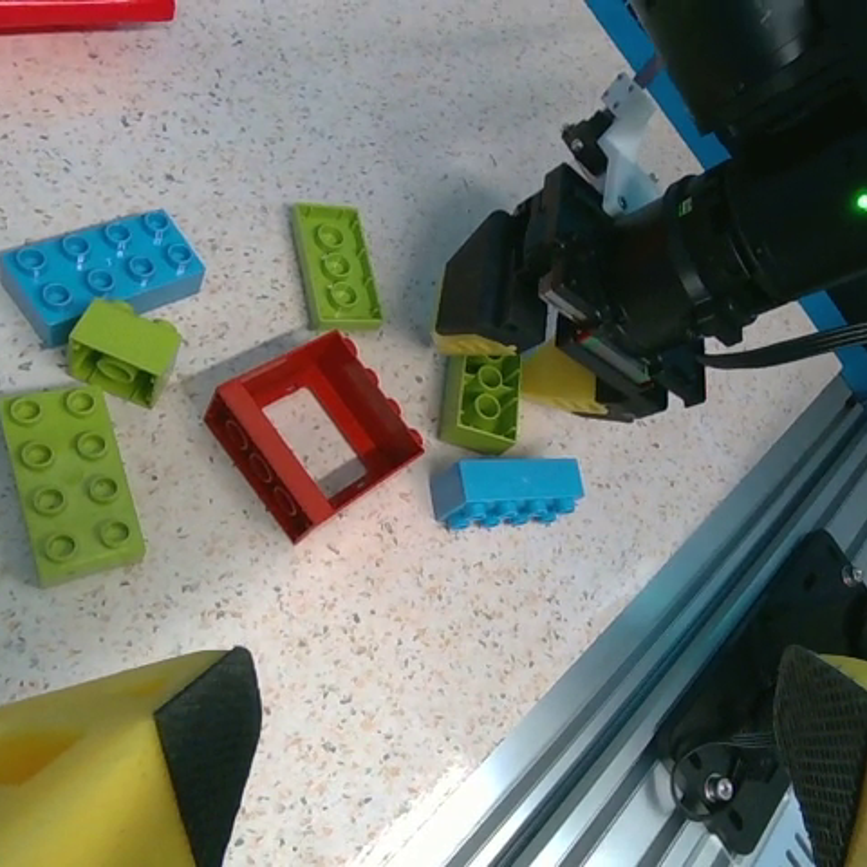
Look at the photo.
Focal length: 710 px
Q: If you're looking at the flat lime brick at x=69, y=481 in the image and want to look at the blue brick at x=508, y=490 next, which way do you shift your gaze, left or right?
(a) left
(b) right
A: b
Q: Taking x to grow rightward, would the offset dx = x_centre - x_object for the flat lime brick at x=69, y=481 be negative or positive?
(a) positive
(b) negative
A: a
